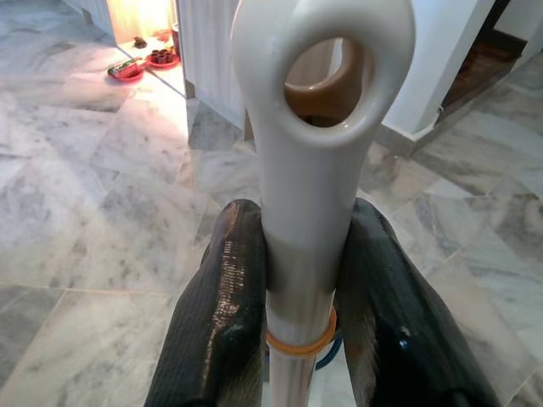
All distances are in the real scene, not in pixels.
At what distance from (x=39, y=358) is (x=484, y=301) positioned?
3.665 feet

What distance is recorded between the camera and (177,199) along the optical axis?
1.076 meters

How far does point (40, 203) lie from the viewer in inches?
39.85

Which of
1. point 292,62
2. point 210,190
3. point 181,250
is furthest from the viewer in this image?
point 210,190

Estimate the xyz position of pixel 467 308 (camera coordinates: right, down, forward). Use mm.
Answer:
(509, 280, 914)

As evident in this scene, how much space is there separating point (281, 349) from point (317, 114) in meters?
0.081

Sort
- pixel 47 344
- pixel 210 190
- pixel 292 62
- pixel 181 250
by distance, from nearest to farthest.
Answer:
pixel 292 62, pixel 47 344, pixel 181 250, pixel 210 190

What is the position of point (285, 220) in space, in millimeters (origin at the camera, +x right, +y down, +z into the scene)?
(2, 3, 71)

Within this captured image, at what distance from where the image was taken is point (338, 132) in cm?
6.1

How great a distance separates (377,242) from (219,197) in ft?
3.445

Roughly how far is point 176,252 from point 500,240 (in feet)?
3.340

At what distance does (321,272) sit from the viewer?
0.082m

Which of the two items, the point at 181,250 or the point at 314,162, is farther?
the point at 181,250

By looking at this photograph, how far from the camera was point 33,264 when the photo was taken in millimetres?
880

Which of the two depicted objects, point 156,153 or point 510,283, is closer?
point 510,283

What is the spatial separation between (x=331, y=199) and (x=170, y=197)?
42.22 inches

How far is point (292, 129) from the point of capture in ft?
0.197

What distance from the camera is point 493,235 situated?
3.673 ft

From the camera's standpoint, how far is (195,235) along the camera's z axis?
988mm

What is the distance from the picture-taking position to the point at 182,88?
1.516m

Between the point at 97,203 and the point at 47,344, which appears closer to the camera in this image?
the point at 47,344

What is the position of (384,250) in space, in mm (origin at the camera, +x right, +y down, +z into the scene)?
(22, 10, 71)
